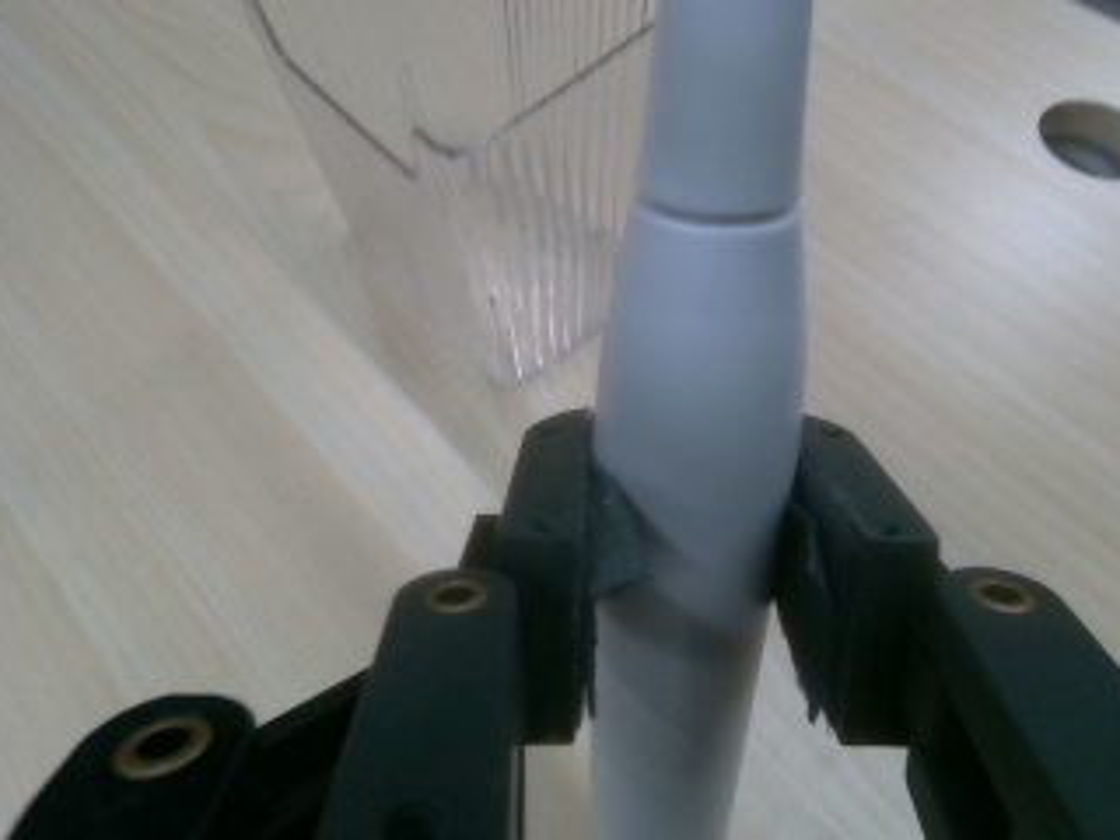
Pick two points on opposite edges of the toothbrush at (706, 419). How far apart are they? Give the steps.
Real size ≈ 2.3 cm
Edges: (596, 412), (799, 426)
Size in pixels = √((799 - 596)² + (426 - 412)²) = 203 px
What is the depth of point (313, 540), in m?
0.23
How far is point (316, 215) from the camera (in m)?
0.29
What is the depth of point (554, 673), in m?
0.07
